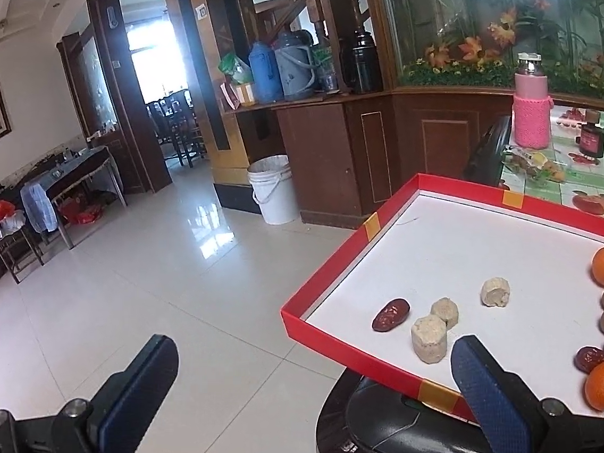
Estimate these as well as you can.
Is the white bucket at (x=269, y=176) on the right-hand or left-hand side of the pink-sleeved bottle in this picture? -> Left.
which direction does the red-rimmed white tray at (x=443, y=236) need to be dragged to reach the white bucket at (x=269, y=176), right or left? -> Left.
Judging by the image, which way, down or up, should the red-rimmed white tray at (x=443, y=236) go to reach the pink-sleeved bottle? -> Up.
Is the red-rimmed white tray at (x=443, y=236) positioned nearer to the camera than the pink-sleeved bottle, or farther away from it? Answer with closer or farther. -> Closer.
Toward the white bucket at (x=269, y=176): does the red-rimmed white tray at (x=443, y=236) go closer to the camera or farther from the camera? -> Farther.
